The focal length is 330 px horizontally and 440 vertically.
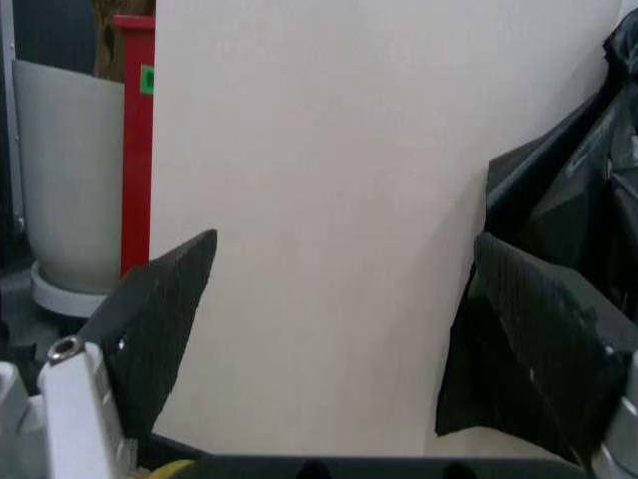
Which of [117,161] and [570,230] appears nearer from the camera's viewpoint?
[570,230]

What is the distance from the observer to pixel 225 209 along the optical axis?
49.3 centimetres

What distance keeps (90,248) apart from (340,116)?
2.227 feet

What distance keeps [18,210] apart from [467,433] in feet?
4.08

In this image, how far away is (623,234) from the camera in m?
0.35

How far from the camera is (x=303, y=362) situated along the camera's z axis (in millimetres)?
504

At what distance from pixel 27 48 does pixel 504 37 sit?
1.19 metres

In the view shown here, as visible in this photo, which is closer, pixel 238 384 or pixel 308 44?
pixel 308 44

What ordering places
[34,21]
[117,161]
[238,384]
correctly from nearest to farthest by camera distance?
[238,384] → [117,161] → [34,21]

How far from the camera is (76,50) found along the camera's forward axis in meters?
0.97

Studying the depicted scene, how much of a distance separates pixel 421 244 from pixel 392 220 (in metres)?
0.04

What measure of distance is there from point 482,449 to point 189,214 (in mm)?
513

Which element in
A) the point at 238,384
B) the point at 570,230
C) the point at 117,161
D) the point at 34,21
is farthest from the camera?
the point at 34,21

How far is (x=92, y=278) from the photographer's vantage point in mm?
801

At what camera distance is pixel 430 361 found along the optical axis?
0.47 m

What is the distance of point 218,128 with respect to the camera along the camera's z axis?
0.48 metres

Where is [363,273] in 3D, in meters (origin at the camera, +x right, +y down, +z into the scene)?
(0.065, 0.037, 0.468)

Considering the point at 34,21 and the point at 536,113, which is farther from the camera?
the point at 34,21

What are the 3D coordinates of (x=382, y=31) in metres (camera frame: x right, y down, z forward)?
(0.083, -0.202, 0.421)

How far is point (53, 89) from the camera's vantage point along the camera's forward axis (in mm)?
697

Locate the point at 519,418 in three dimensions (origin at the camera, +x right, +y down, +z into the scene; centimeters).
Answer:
(27.2, 18.1, 43.5)

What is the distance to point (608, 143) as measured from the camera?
1.136 ft

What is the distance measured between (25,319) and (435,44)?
1098 millimetres
